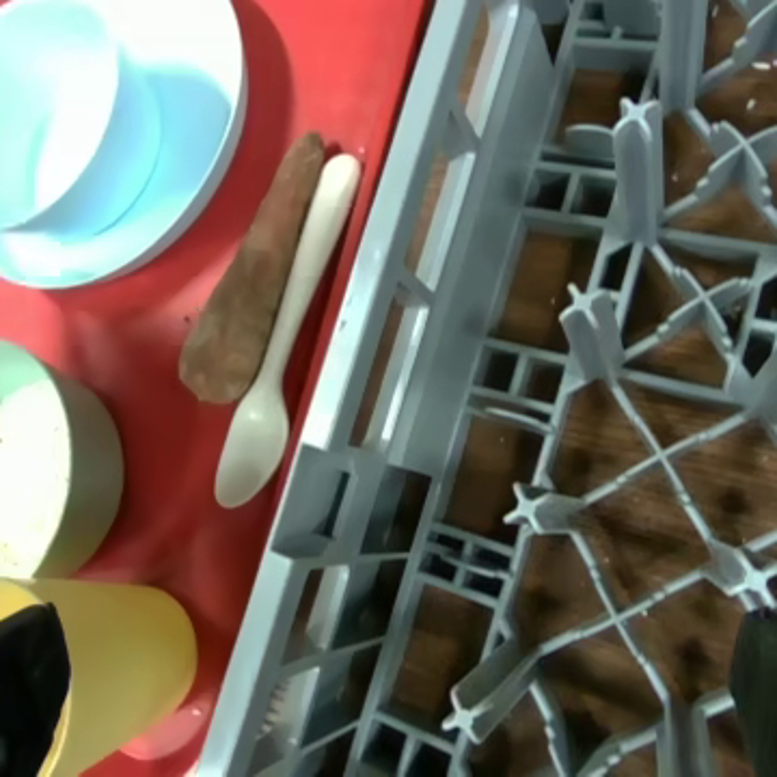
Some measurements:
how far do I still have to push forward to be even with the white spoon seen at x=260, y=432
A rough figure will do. approx. 0.19 m
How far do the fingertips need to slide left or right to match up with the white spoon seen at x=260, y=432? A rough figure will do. 0.06 m to the left
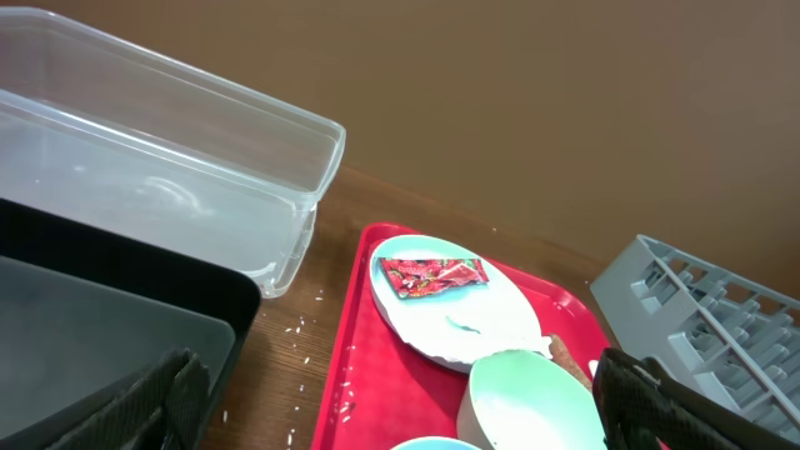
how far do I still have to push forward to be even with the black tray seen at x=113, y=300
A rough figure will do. approx. 0.15 m
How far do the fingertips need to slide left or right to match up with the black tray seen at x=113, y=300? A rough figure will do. 0.20 m to the left
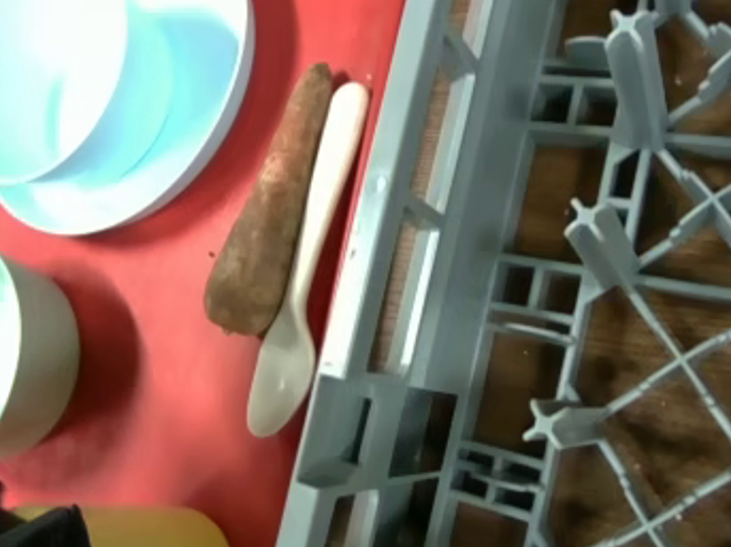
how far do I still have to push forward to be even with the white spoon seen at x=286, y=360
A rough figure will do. approx. 0.18 m
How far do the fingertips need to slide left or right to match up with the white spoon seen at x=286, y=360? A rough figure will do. 0.06 m to the left
